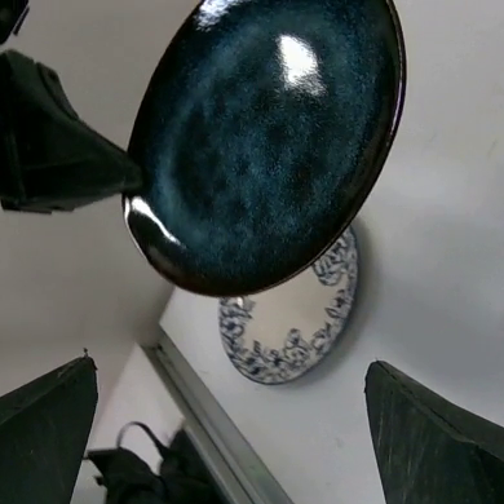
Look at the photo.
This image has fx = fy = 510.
[request] How far is the glossy dark navy plate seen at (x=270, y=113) beyond where the jaws currently end, along the gripper axis?
[reply] 158mm
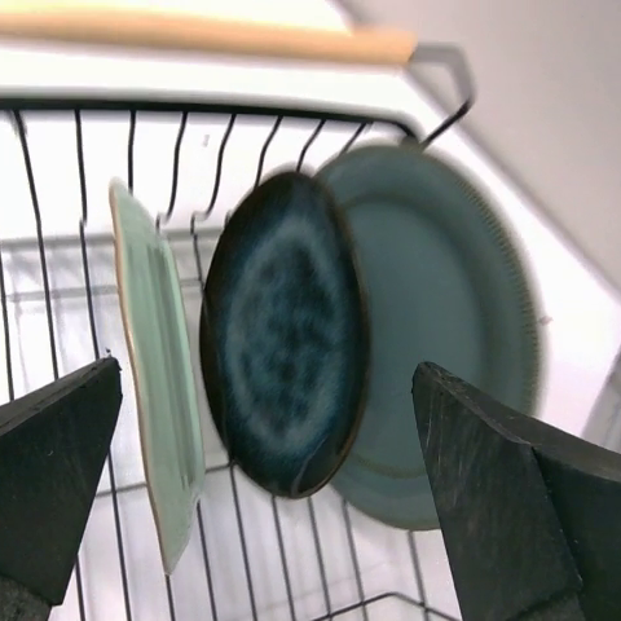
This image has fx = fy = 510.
[request] How far is the grey-teal plate seen at (x=444, y=274) beyond where the jaws currently end, along the gripper axis?
[reply] 96mm
